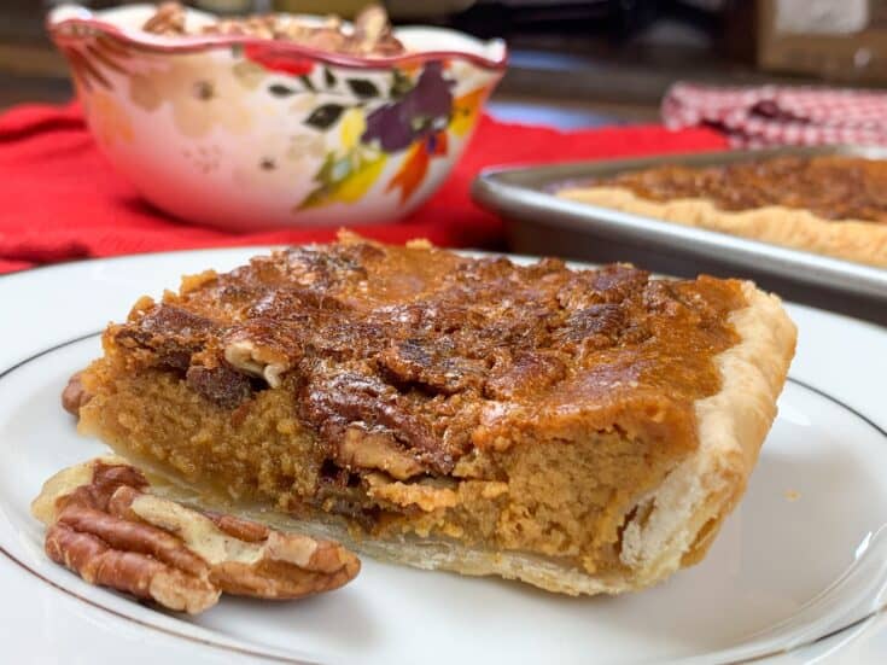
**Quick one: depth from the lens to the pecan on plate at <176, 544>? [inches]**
6.8 inches

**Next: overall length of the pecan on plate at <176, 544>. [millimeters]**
34 millimeters

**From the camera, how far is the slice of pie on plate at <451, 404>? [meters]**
0.185 meters

